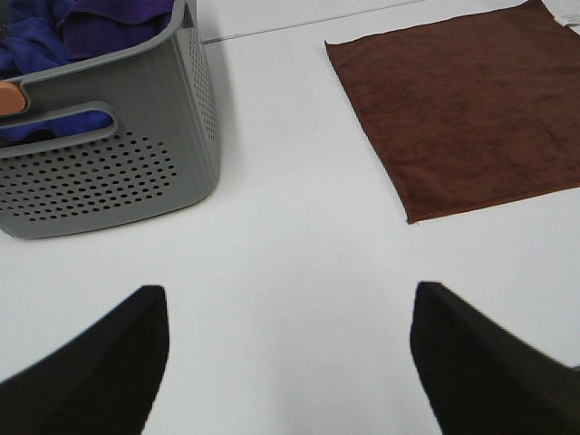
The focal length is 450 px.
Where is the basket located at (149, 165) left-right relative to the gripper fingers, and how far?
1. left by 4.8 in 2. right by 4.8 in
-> 1
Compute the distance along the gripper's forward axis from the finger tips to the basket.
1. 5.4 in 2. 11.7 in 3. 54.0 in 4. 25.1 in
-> 2
